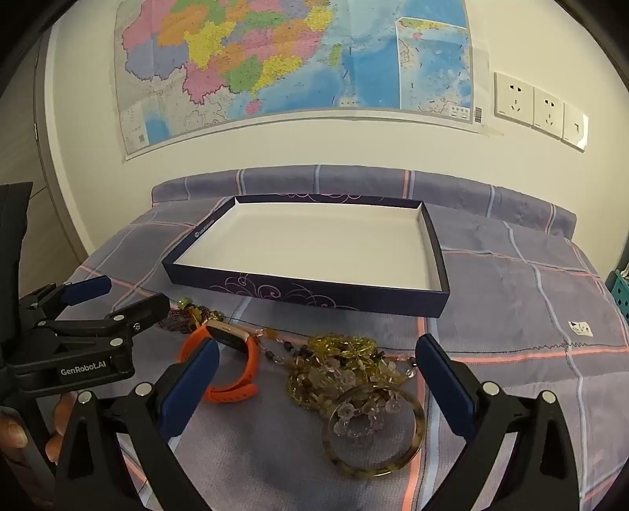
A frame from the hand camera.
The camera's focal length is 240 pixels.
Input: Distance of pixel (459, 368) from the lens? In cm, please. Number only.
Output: 7.6
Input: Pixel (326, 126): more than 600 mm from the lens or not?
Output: No.
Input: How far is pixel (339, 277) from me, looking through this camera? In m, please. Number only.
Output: 0.242
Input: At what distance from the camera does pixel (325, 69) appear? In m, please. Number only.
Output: 0.307
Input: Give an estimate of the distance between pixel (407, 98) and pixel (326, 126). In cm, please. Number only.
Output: 15.7
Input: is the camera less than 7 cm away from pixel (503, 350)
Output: No.
